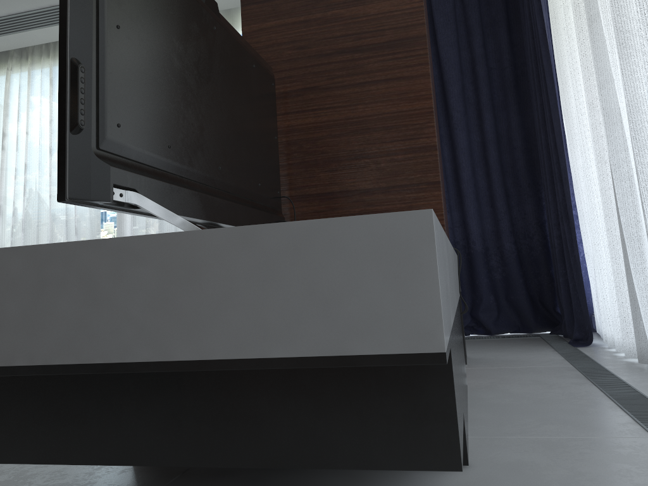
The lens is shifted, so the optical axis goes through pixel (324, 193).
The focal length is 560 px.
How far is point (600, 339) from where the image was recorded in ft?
10.2

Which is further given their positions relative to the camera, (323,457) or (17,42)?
(17,42)

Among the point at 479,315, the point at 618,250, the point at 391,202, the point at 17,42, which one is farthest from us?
the point at 17,42

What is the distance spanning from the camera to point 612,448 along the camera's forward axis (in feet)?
4.16

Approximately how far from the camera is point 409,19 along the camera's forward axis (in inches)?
89.8

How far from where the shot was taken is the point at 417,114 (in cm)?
222

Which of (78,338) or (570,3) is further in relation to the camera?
(570,3)

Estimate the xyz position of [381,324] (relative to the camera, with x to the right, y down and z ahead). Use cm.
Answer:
(8, 18, 74)

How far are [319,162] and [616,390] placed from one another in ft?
4.35

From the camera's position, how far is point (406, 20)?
2.28 metres

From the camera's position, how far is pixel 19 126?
4819 millimetres

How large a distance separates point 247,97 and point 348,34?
68 cm

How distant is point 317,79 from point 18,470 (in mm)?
1676

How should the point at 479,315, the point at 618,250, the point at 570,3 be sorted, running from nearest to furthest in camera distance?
the point at 618,250, the point at 570,3, the point at 479,315

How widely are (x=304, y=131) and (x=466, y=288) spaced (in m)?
1.96

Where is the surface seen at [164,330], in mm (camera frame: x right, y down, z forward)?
(-234, 202, 820)

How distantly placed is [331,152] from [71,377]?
4.71ft

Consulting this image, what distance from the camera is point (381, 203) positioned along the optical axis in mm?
2209

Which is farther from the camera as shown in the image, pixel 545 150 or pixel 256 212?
pixel 545 150

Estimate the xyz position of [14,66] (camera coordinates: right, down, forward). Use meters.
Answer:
(-2.72, -1.12, 4.91)

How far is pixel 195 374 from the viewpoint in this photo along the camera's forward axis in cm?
99

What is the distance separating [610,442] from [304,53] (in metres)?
1.76

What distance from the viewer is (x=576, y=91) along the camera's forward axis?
2.81 metres
